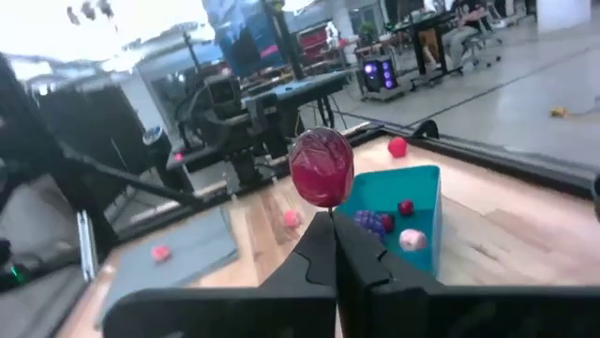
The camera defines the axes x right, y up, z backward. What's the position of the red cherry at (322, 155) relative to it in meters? (0.007, 0.005, -0.098)
